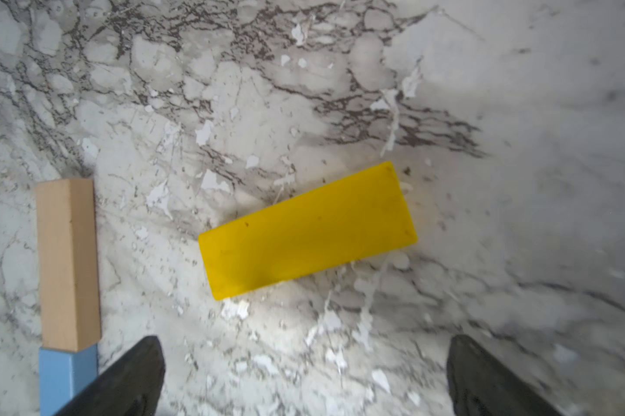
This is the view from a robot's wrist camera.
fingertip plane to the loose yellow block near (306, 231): 0.037 meters.
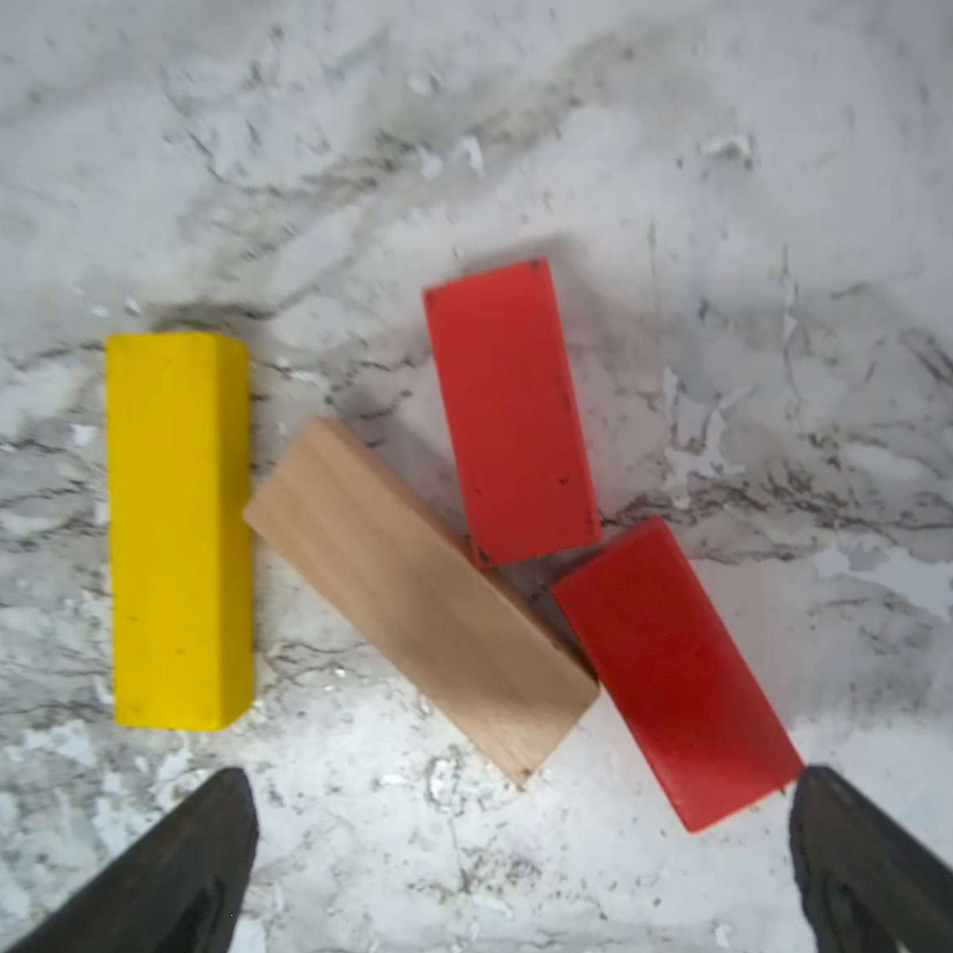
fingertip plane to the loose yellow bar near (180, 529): 0.053 meters.
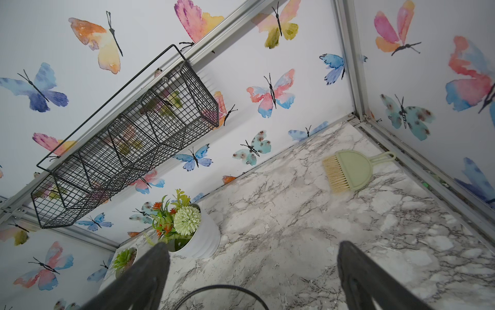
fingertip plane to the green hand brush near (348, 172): 0.313 meters.
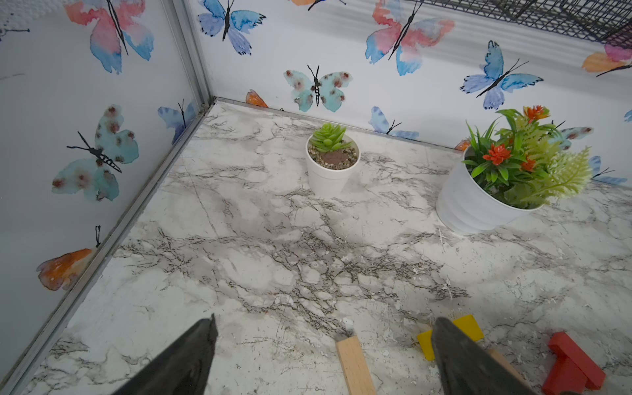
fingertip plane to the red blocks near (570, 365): 0.117 meters.
